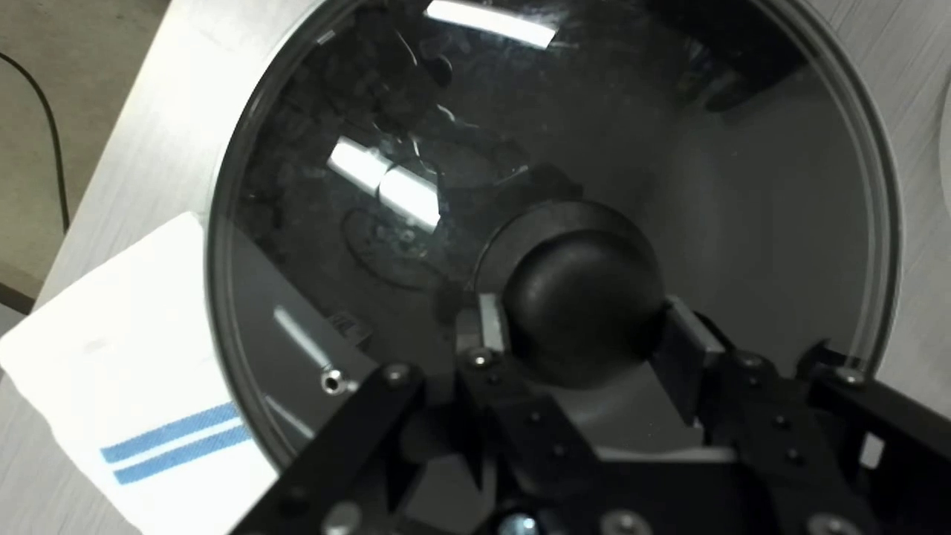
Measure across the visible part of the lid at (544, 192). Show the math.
Physical size ≈ 24.0 cm
Opposite edges: (209, 248), (883, 137)
Apparent size = √((883 − 209)² + (248 − 137)²) = 683 px
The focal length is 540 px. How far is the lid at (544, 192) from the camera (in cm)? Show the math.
Distance from the camera = focal length × physical size / apparent size = 540 × 24.0 / 683 = 19.0 cm
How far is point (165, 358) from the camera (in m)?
0.295
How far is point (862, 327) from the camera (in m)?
0.203
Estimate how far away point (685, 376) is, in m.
0.143
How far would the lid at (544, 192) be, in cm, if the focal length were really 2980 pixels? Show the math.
Distance from the camera = focal length × physical size / apparent size = 2980 × 24.0 / 683 = 104.7 cm
